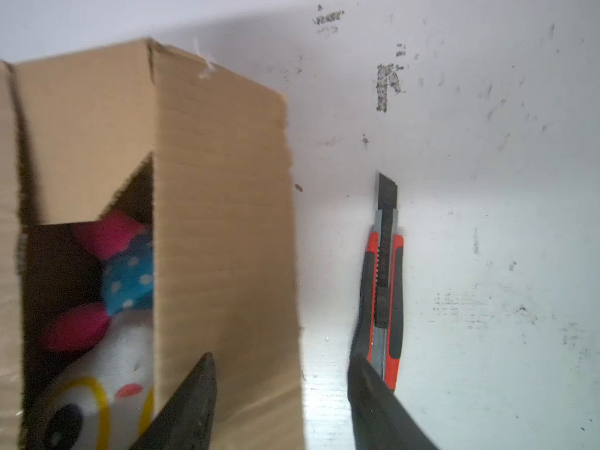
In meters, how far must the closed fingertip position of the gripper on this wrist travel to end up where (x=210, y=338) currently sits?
0.030

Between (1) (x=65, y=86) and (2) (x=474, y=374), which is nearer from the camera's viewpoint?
(1) (x=65, y=86)

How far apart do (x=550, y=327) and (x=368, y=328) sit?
150 mm

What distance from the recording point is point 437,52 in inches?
9.86

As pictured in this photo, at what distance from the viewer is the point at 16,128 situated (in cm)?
9.6

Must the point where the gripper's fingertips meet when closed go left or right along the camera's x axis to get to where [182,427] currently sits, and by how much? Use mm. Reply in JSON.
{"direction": "left", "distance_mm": 23}

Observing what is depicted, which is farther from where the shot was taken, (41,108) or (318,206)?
(318,206)

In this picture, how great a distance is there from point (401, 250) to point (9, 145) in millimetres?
253

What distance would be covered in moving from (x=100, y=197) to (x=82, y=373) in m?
0.099

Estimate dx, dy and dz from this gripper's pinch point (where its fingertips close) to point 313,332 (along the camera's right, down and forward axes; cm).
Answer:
(2.0, 4.6, 14.6)

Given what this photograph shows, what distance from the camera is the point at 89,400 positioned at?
0.412 ft

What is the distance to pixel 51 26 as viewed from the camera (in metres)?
0.293

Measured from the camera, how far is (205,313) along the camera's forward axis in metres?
0.100

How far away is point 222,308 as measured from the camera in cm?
10.6

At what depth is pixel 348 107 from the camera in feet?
0.834

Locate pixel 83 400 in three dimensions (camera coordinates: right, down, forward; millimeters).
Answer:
(-113, 86, 125)

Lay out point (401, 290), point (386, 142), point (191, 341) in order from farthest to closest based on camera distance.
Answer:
1. point (386, 142)
2. point (401, 290)
3. point (191, 341)

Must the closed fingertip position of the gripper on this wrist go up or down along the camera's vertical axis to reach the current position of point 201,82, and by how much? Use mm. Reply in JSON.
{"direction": "up", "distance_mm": 107}

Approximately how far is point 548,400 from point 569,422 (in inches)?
0.80

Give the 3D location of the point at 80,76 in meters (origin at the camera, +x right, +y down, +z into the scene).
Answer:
(-0.091, -0.058, 0.098)

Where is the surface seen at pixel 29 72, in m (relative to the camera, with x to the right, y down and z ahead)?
(-0.113, -0.060, 0.097)

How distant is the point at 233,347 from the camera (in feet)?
0.356

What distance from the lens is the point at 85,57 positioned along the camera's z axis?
0.318 ft

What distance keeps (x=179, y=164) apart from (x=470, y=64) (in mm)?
282

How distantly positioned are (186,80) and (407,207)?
0.681ft

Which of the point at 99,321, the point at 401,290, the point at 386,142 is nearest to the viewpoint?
the point at 99,321

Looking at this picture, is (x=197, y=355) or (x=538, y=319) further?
(x=538, y=319)
